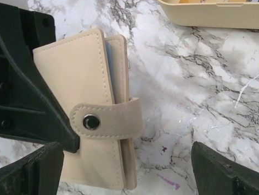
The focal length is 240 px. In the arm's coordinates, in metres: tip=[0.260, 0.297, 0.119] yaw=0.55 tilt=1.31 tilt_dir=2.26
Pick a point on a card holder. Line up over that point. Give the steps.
Card holder: at (76, 72)
Where the gripper would land: (130, 149)
Gap right in the image ≈ -0.025 m
Gap up in the image ≈ 0.048 m
Image right, in the arm's axes = (cos(yaw), sin(yaw)) = (cos(0.55), sin(0.55)) = (0.853, 0.523)
Image up, in the arm's axes = (-sin(yaw), cos(yaw)) = (-0.523, 0.853)
Move = gap right × image right + gap up × image up = -0.025 × (0.853, 0.523) + 0.048 × (-0.523, 0.853) = (-0.046, 0.028) m
Goal = tip + move = (0.260, 0.297) + (-0.046, 0.028) = (0.214, 0.325) m
Length of the move = √((-0.046)² + 0.028²) = 0.054 m
Lined up before moving (within 0.02 m)? 0.054 ≥ 0.02, so no
